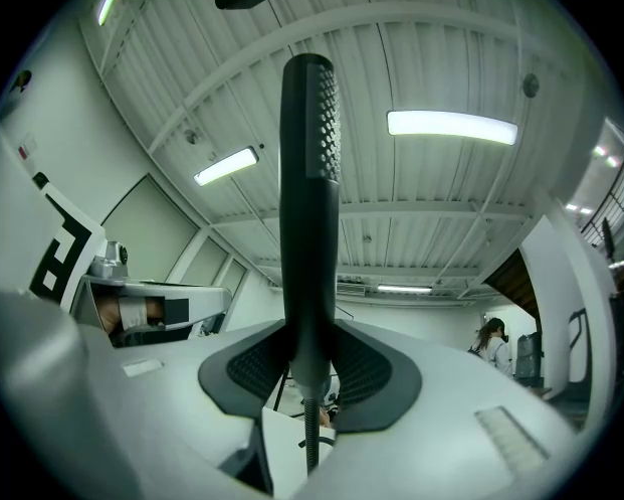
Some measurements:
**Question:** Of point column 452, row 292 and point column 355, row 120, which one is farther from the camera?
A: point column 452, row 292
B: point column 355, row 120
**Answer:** A

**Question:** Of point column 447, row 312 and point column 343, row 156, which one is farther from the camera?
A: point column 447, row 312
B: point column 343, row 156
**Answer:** A

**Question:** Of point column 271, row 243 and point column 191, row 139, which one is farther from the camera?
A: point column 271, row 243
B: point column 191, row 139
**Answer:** A

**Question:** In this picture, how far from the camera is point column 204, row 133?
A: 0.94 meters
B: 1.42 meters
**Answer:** B

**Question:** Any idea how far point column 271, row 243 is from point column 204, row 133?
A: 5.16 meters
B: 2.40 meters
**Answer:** B

